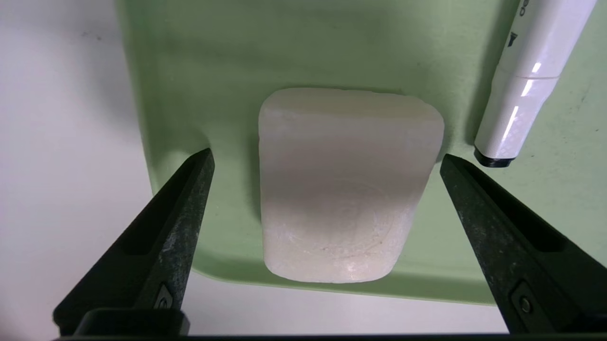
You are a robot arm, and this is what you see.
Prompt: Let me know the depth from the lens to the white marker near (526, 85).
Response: 9.6 centimetres, roughly.

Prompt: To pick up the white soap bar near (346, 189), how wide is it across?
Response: Somewhere near 5.8 centimetres.

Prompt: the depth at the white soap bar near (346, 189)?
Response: 10.7 centimetres from the camera.

